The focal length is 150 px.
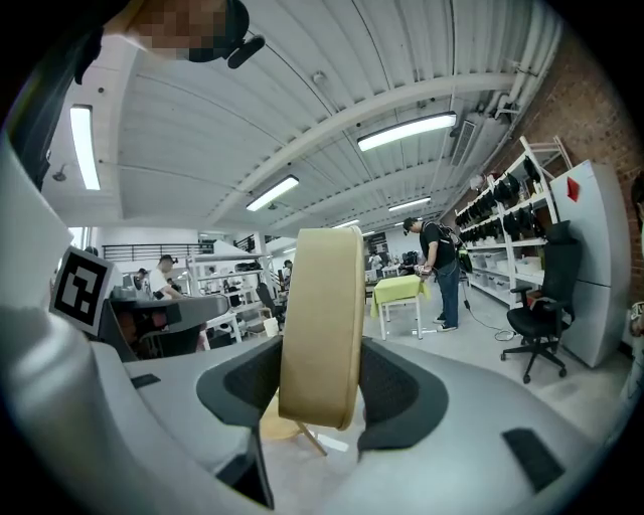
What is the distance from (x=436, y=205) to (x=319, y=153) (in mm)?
5100

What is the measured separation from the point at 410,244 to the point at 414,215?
1.160 meters

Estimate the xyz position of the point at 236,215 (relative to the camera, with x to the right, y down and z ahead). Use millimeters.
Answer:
(-2027, -981, 3309)

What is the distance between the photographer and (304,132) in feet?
4.994

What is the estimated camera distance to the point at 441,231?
1.545 m

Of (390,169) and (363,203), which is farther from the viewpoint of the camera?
(363,203)

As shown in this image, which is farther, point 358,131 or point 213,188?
point 213,188

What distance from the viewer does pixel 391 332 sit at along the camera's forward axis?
202.6 cm

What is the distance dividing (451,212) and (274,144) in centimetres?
598.2

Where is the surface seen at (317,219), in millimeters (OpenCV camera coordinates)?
(-110, -1205, 4881)

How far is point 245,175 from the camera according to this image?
2.048 meters

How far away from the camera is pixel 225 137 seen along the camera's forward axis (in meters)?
1.271

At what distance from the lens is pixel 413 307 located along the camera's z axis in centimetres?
280.1

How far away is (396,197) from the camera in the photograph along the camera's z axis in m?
4.127

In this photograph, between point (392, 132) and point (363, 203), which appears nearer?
point (392, 132)

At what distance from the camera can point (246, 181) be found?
6.946 feet

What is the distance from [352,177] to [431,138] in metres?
1.600

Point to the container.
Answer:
(323, 327)
